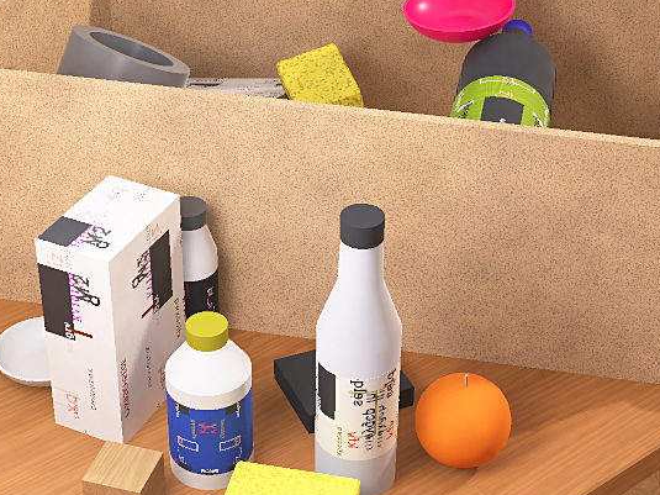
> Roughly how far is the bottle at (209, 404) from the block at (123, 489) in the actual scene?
approximately 0.08 m
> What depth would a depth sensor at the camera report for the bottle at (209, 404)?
approximately 1.09 m
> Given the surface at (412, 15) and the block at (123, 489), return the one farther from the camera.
the surface at (412, 15)
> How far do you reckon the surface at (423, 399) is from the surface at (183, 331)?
approximately 0.20 m
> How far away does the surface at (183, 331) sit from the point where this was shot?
approximately 1.22 m
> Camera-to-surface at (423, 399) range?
approximately 1.15 m
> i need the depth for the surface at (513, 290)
approximately 1.22 m
